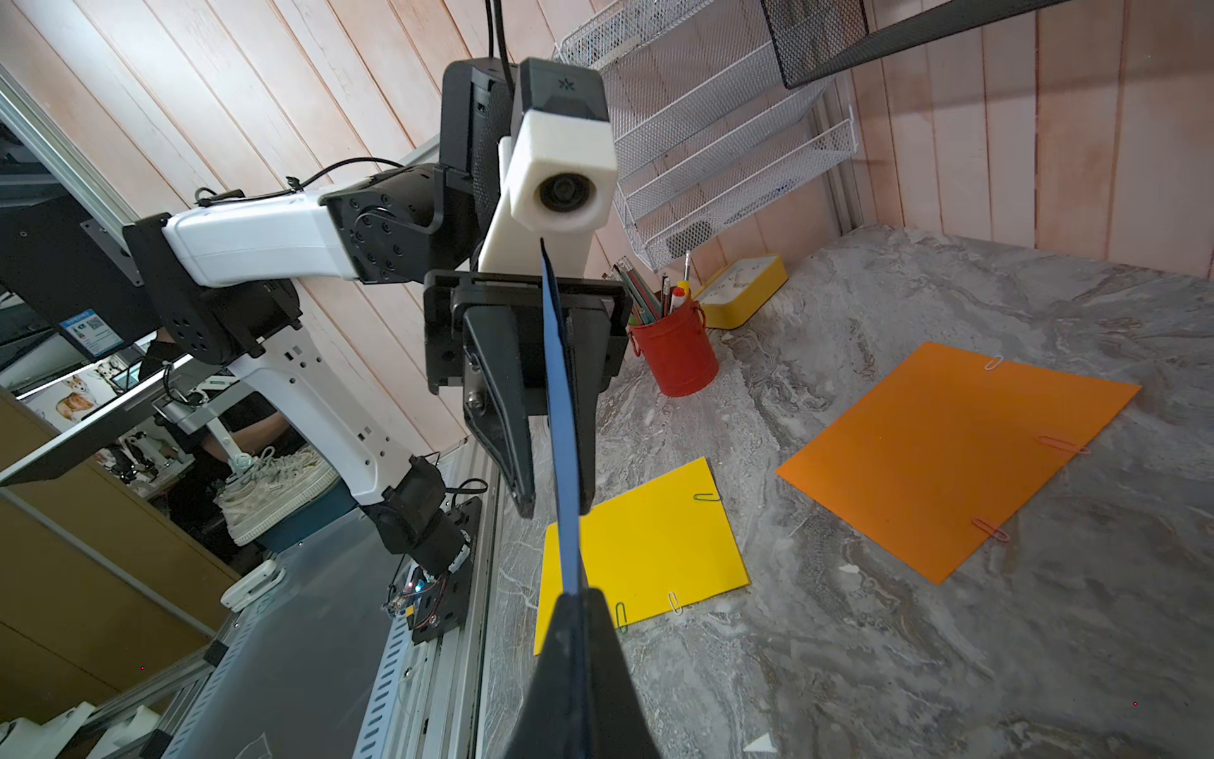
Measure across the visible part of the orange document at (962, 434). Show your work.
Real size ~ 16.2 cm
Opposite edges: (899, 366), (1025, 501)
Size in pixels = sqrt((1025 - 899)**2 + (501 - 366)**2) = 185 px
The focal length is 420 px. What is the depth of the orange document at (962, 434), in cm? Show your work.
Distance from the camera = focal length * real size / size in pixels = 420 * 16.2 / 185 = 36.8 cm
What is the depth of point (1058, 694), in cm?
22.6
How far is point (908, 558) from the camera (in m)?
0.308
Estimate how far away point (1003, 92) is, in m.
0.447
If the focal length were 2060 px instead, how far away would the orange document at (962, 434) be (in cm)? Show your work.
Distance from the camera = focal length * real size / size in pixels = 2060 * 16.2 / 185 = 180.4 cm
